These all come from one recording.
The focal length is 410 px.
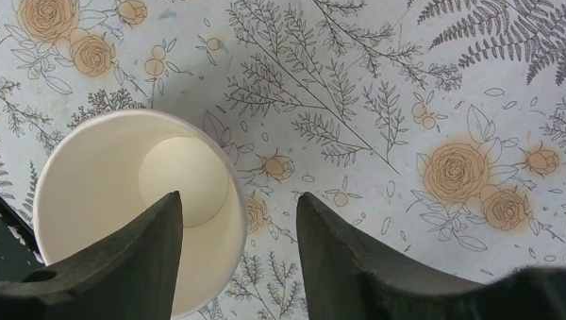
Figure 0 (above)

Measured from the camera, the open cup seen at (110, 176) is 20.8cm away.
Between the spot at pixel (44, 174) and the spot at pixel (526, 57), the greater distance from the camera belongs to the spot at pixel (526, 57).
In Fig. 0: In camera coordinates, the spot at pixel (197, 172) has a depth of 26.5cm.
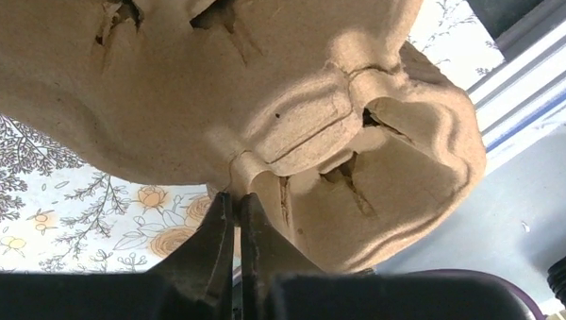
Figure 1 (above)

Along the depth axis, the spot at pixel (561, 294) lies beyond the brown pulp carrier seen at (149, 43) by 38.0cm.
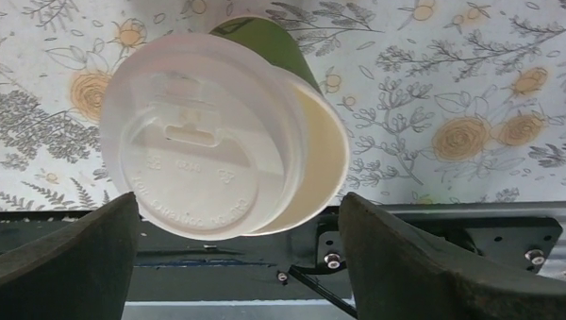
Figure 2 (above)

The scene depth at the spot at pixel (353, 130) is 30.2cm.
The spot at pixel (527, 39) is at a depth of 26.6cm.
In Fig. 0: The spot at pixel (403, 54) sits 27.2cm from the camera.
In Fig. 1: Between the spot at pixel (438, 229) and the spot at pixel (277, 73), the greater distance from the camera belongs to the spot at pixel (438, 229).
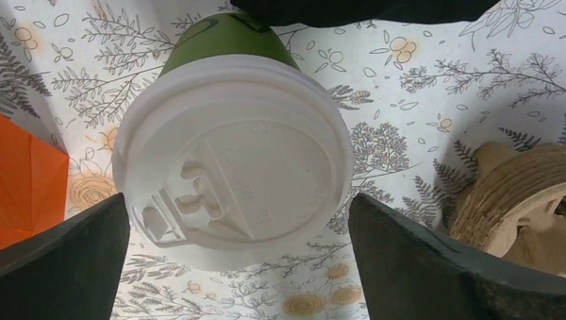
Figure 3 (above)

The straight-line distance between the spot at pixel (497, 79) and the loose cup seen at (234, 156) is 20.9cm.
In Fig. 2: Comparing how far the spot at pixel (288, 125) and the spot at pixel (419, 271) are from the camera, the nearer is the spot at pixel (419, 271).
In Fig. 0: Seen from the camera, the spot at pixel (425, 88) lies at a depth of 27.5cm.
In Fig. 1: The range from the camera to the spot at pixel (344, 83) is 12.5cm.
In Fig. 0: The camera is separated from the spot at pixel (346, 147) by 27.5cm.
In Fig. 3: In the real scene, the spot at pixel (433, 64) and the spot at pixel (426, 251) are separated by 19.2cm, point to point.
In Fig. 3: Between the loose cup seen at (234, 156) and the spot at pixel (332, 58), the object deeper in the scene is the spot at pixel (332, 58).
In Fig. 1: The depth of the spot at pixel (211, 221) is 11.1cm.
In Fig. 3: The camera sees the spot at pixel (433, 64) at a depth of 25.9cm.
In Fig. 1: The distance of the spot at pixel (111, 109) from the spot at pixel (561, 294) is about 56.1cm.
